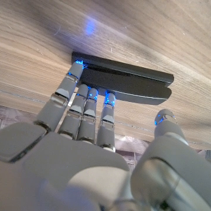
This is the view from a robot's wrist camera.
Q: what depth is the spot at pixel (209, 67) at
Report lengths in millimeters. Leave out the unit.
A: 135
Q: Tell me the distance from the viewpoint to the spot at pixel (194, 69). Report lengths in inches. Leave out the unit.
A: 5.5
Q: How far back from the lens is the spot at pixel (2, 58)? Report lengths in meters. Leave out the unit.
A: 0.176
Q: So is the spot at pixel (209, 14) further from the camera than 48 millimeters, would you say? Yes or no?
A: yes
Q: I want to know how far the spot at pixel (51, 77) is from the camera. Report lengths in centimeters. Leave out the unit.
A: 19.8
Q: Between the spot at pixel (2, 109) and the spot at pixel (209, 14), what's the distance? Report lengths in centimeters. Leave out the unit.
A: 55.1
